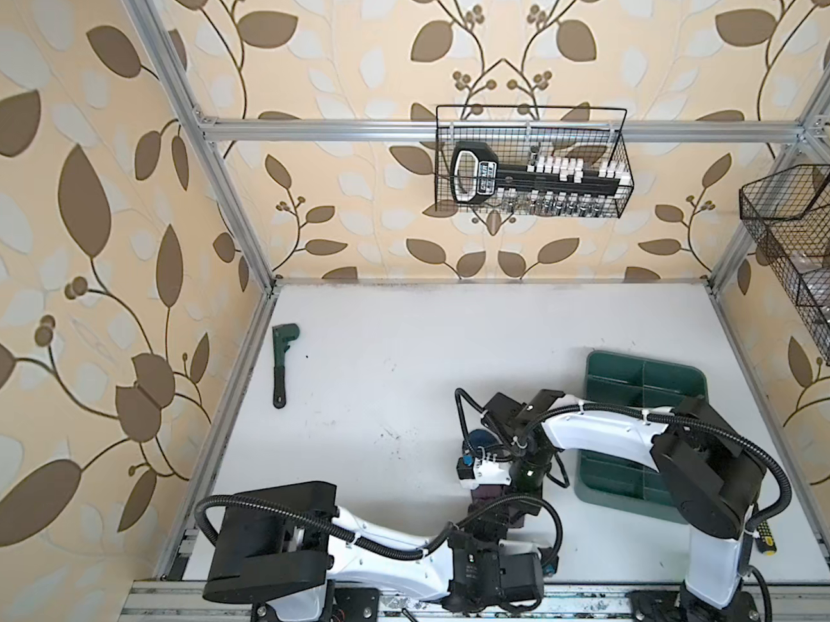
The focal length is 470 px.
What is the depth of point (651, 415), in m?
0.54
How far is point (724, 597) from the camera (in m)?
0.61
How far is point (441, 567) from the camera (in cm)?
54.2
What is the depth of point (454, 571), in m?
0.55
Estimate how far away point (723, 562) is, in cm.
56.3
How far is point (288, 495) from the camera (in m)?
0.46
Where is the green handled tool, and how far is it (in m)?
(279, 366), 1.053 m
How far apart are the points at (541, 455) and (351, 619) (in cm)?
40.3
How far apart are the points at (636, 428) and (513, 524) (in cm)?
37.9
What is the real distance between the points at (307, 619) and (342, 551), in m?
0.25
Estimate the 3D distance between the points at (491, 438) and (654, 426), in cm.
29.8
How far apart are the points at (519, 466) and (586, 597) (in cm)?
24.7
